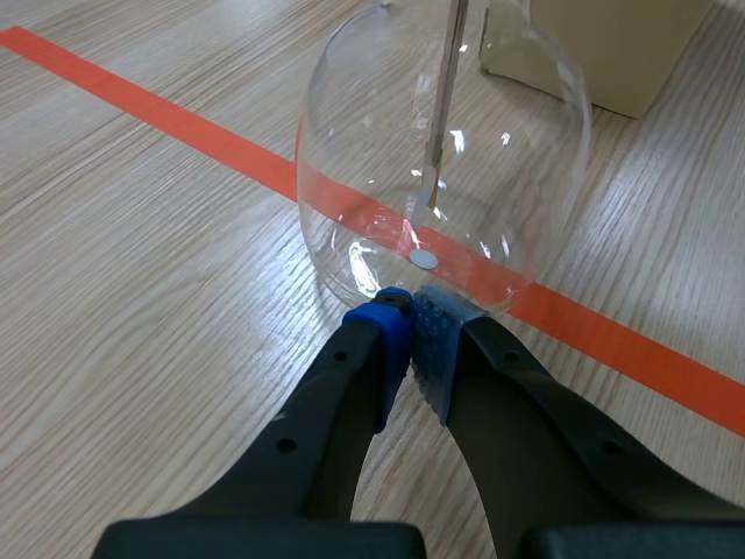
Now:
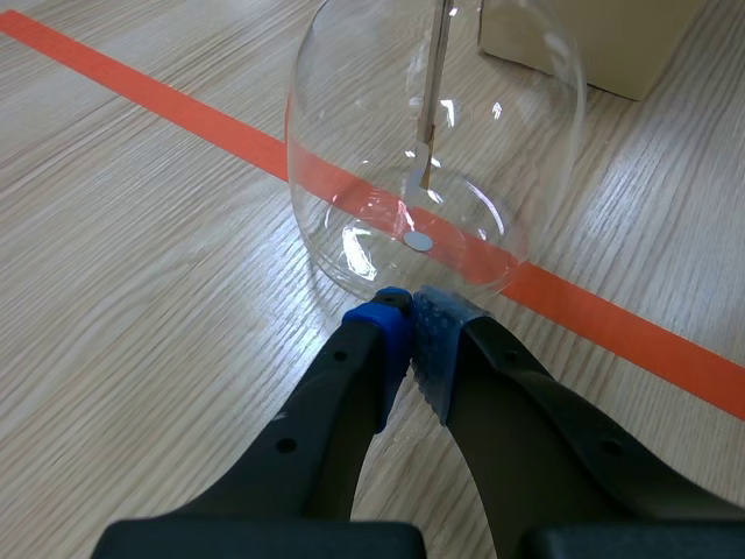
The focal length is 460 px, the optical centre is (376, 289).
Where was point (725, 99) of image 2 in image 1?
[721, 117]
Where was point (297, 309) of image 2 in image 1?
[305, 328]
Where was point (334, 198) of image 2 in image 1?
[340, 216]
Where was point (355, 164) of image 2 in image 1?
[361, 182]
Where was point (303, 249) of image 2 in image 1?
[310, 268]
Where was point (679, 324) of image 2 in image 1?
[681, 342]
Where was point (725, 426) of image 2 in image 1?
[728, 444]
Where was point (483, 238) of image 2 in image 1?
[488, 256]
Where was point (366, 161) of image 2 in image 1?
[372, 180]
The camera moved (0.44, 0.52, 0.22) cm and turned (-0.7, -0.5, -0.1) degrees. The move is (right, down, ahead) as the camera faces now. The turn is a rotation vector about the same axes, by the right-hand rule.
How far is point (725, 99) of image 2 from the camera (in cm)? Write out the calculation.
Same point in image 1: (721, 117)
Lens distortion: small
With the camera's turn undone = (721, 117) rotated by (0.7, 0.5, 0.1) degrees = (729, 110)
Parallax in y = 110 - 99 = 11 px
Pixels from centre = 110 - 289 = -179 px
Depth = (focal length * move down - pixels from centre * move ahead) / parallax = (460 * 0.52 - (-179) * 0.22) / 11 = (239.2 - (-39.38)) / 11 = 278.58 / 11 = 25.3 cm
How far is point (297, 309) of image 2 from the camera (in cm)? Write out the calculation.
Same point in image 1: (305, 328)
Lens distortion: small
With the camera's turn undone = (305, 328) rotated by (0.7, 0.5, 0.1) degrees = (309, 322)
Parallax in y = 322 - 309 = 13 px
Pixels from centre = 322 - 289 = 33 px
Depth = (focal length * move down - pixels from centre * move ahead) / parallax = (460 * 0.52 - 33 * 0.22) / 13 = (239.2 - 7.26) / 13 = 231.94 / 13 = 17.8 cm
